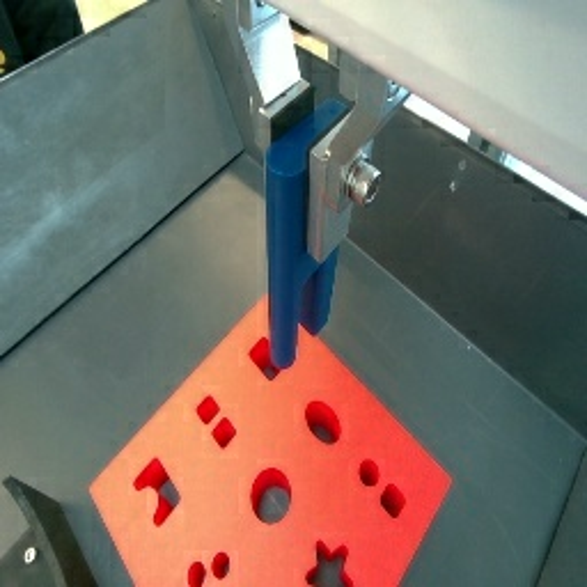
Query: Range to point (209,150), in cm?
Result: Estimated at 55.6 cm.
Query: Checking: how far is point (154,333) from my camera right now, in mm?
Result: 443 mm, roughly.
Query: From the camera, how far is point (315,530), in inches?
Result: Somewhere near 11.7 in.
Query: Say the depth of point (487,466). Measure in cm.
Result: Roughly 36.2 cm from the viewpoint.
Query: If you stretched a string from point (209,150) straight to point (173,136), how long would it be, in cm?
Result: They're about 6.0 cm apart.
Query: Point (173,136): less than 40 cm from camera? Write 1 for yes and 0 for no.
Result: 0
